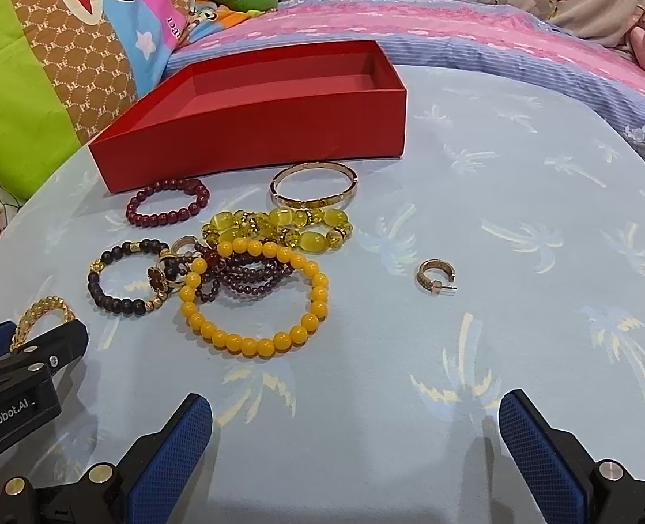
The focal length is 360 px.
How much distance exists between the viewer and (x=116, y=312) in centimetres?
17.0

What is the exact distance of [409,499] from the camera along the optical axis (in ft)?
0.317

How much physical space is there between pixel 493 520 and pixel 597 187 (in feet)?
0.812

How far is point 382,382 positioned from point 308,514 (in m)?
0.057

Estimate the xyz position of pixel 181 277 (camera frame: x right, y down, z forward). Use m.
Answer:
(-0.075, 0.007, 0.179)

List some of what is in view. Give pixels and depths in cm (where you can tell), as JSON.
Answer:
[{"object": "yellow bead bracelet", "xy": [252, 296]}, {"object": "round table", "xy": [555, 349], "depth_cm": 12.8}, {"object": "small gold hoop earring", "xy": [435, 274]}]

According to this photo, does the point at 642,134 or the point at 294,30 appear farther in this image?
the point at 294,30

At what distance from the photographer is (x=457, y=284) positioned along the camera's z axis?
15.9 cm

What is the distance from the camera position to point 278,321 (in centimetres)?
15.6

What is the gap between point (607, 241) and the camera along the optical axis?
170 millimetres

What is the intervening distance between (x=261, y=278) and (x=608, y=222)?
222 mm

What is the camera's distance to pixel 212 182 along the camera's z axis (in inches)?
9.72

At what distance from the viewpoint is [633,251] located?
162 millimetres

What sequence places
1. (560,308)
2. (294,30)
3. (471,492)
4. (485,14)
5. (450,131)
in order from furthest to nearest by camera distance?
(485,14) > (294,30) > (450,131) > (560,308) > (471,492)

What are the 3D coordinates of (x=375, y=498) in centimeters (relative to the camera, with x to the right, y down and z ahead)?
(1.6, 7.8, 9.9)

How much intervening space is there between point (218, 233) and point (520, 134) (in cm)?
26.2

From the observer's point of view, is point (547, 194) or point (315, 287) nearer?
point (315, 287)

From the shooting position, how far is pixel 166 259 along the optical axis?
7.16 inches
